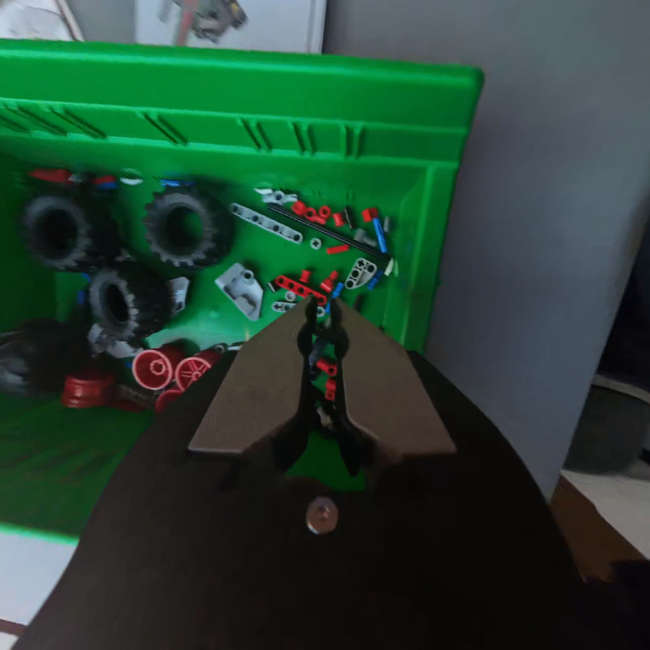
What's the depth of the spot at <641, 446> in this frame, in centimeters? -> Depth: 28.7 cm.
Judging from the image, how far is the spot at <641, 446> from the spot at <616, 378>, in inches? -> 3.1 in
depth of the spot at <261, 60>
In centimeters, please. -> It's roughly 9.4 cm from the lens.
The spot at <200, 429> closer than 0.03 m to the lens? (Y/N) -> N
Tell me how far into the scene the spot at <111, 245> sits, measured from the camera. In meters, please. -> Estimated at 0.193 m.
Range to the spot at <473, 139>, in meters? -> 0.182 m.
